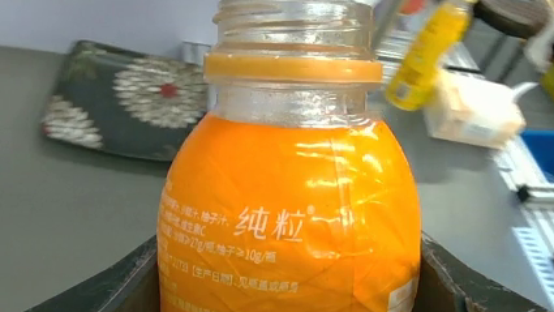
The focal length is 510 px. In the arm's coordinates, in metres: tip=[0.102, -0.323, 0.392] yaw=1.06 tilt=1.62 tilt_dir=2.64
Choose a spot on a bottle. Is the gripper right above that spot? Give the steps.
Bottle: pixel (288, 221)
Going straight down, the gripper lands at: (291, 238)
Offset right in the image ≈ -0.013 m
Offset up in the image ≈ -0.029 m, ignoring height (the point only appears above the landing spot because of the viewpoint)
Image right, in the arm's axes = (cos(yaw), sin(yaw)) = (cos(1.06), sin(1.06)) = (0.489, 0.872)
Image up, in the arm's axes = (-sin(yaw), cos(yaw)) = (-0.872, 0.489)
Move = offset right × image right + offset up × image up = -0.013 × (0.489, 0.872) + (-0.029) × (-0.872, 0.489) = (0.019, -0.026) m
Goal = tip + move = (0.102, -0.323) + (0.019, -0.026) = (0.121, -0.349) m
Distance to move = √(0.019² + (-0.026)²) = 0.032 m
Lined up (within 0.02 m)? 0.032 ≥ 0.02, so no
